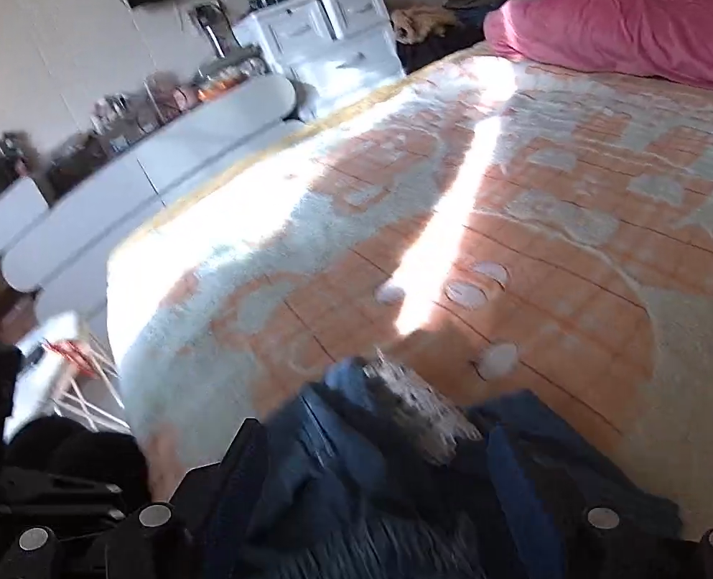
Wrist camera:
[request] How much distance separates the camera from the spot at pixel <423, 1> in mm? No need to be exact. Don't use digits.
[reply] One thousand nine hundred sixty-seven millimetres.
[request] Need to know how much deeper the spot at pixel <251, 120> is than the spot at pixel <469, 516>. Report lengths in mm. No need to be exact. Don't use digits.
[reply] One thousand two hundred eighty-nine millimetres.
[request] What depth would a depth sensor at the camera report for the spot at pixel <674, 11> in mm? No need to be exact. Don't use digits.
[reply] Four hundred seventy-eight millimetres.
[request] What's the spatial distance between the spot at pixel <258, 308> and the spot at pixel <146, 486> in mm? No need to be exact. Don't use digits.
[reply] One hundred eighty-eight millimetres.
